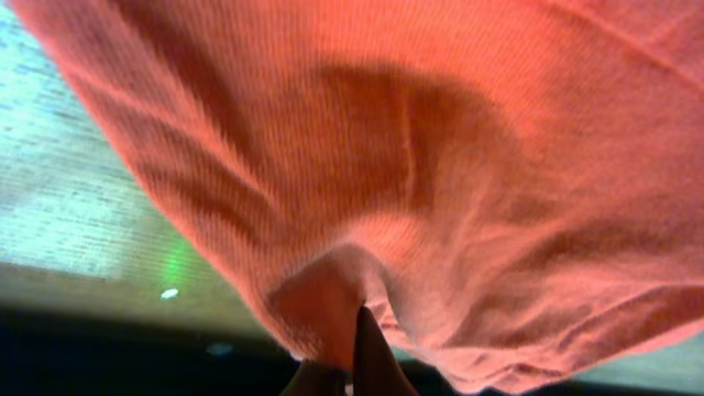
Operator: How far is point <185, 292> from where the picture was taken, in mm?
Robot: Roughly 106 mm.
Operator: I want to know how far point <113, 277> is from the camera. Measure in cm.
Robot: Roughly 9.9 cm.
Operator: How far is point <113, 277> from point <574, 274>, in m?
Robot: Roughly 0.126 m.
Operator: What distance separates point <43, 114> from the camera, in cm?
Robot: Roughly 6.3 cm.
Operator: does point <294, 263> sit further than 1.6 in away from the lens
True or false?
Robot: True.
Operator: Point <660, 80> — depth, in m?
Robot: Roughly 0.063 m.
